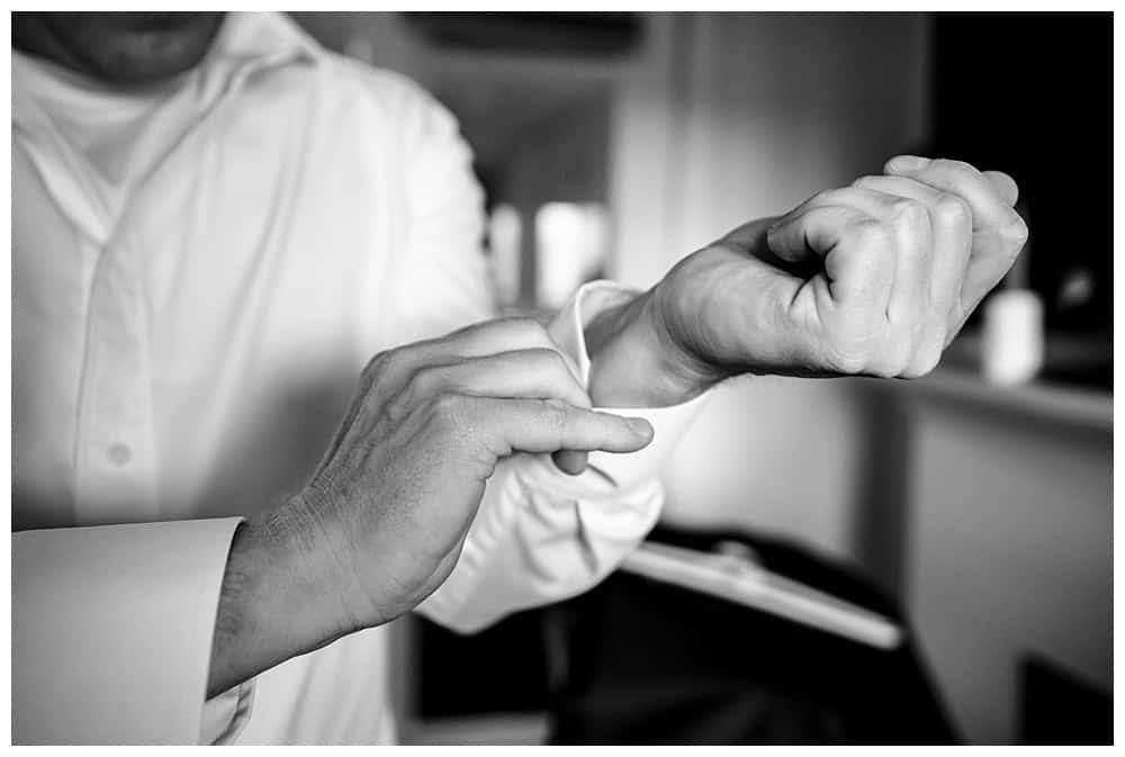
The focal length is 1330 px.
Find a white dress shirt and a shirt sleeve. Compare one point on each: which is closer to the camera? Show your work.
White dress shirt: pixel (243, 379), depth ≈ 65.6 cm
Shirt sleeve: pixel (560, 507), depth ≈ 58.5 cm
Comparison: 58.5 < 65.6
Answer: shirt sleeve
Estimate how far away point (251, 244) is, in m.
0.662
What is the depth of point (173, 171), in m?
0.632
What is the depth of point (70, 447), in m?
0.594
